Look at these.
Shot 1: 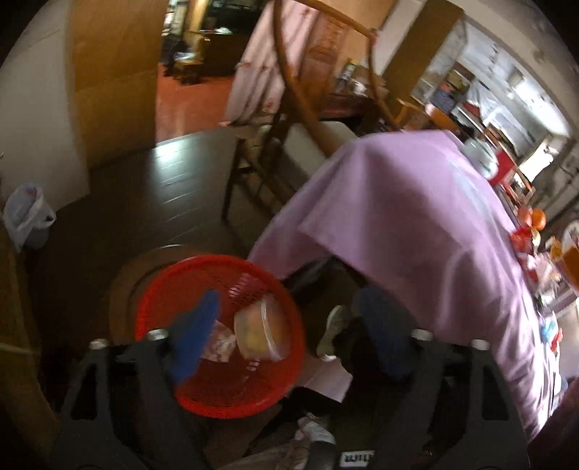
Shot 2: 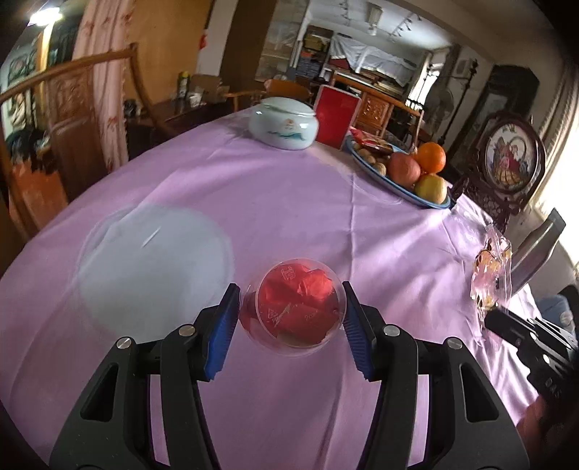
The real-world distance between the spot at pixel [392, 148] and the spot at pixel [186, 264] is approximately 49 cm.
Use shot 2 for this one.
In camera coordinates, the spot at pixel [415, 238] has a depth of 31 cm.
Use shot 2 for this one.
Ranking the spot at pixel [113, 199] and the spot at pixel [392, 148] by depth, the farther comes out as the spot at pixel [392, 148].
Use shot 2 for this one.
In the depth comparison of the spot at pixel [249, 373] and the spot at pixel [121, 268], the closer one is the spot at pixel [249, 373].
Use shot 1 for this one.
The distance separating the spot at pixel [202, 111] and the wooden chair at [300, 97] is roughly 178 cm.
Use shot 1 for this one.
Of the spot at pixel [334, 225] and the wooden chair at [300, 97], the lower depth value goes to the spot at pixel [334, 225].
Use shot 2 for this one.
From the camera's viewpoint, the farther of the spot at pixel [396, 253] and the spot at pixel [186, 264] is the spot at pixel [396, 253].
